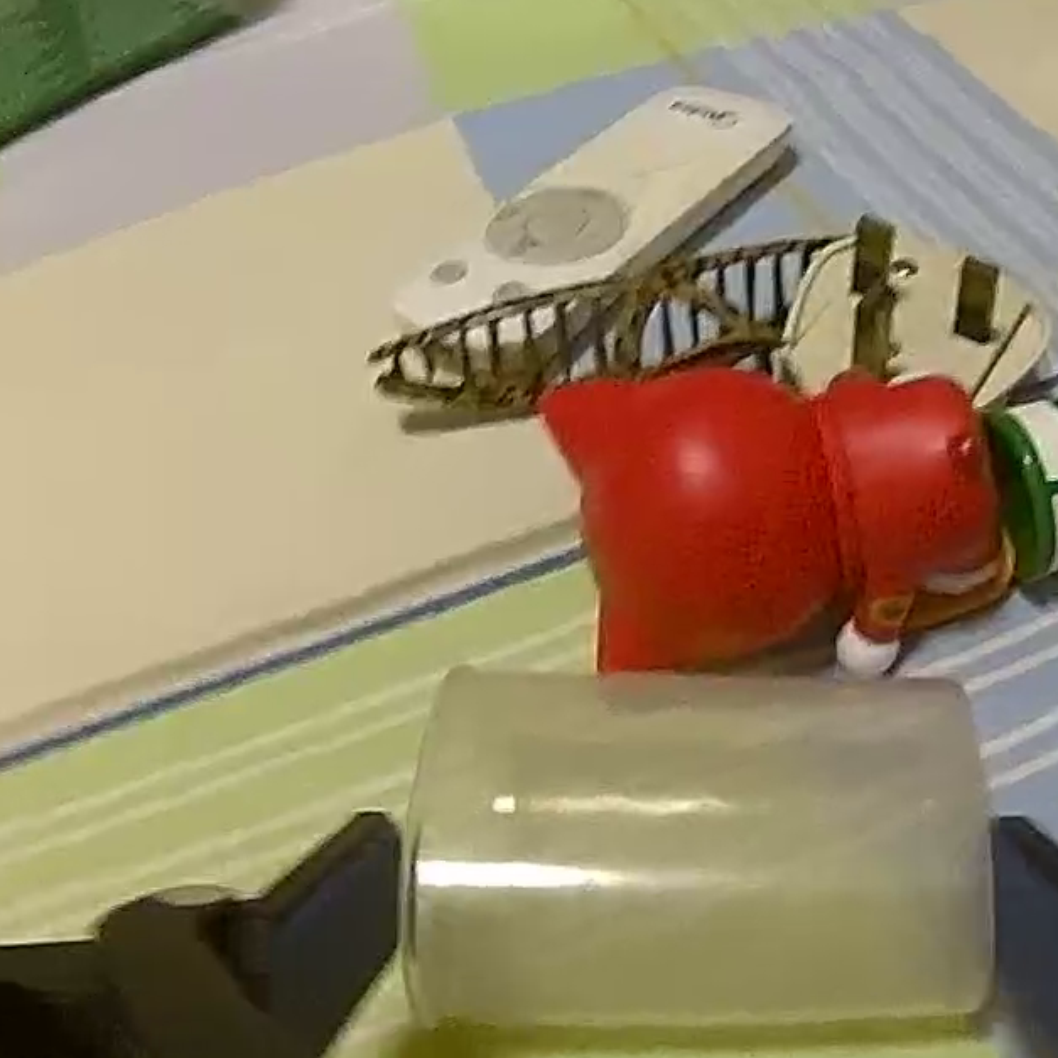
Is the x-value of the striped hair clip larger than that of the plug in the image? No.
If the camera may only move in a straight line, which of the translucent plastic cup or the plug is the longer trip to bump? The plug.
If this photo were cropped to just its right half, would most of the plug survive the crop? Yes.
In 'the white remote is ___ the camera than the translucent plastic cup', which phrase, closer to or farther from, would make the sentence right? Farther from.
